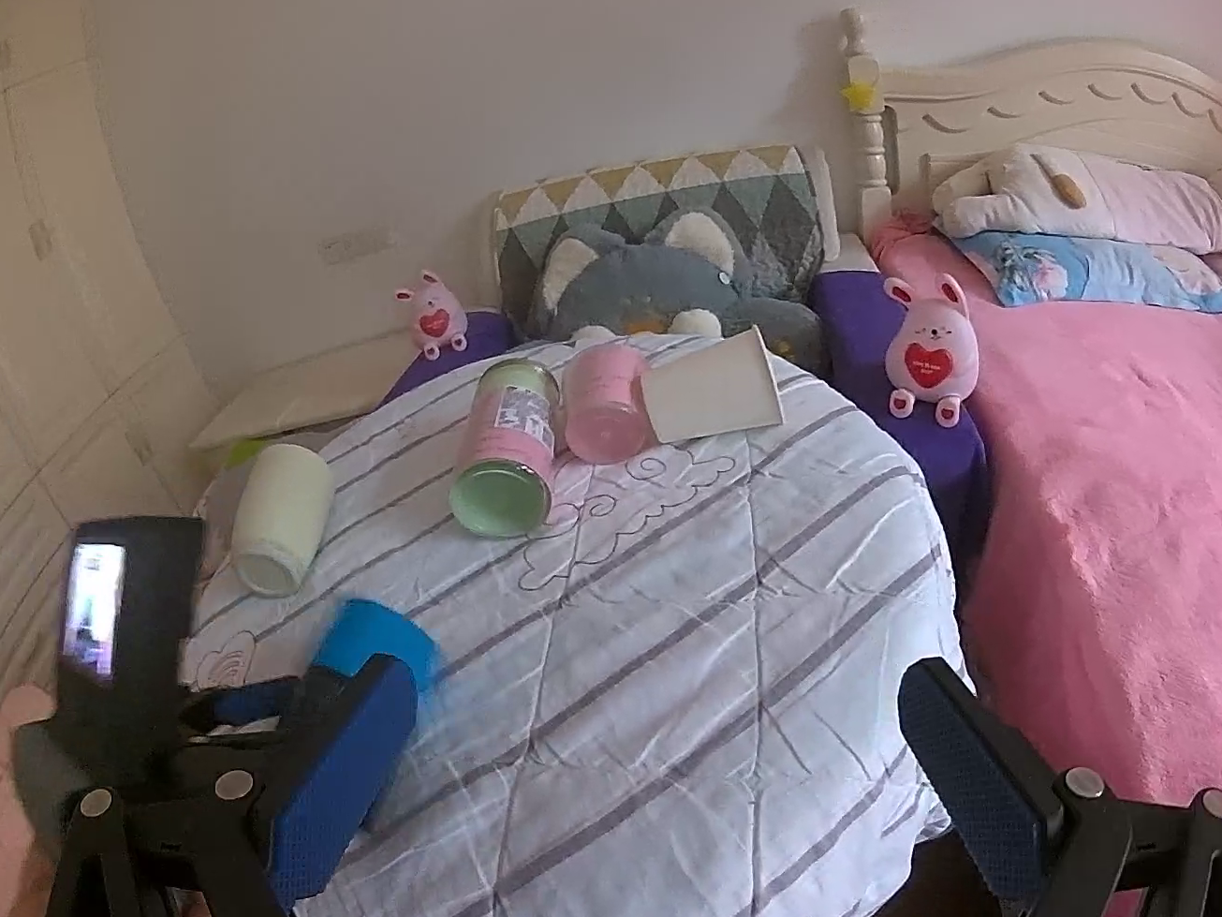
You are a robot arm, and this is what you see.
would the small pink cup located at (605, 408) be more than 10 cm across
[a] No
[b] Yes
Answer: a
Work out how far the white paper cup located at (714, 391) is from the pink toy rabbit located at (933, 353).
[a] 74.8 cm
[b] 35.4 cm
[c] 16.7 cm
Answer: b
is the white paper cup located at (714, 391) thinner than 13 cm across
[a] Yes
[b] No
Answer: a
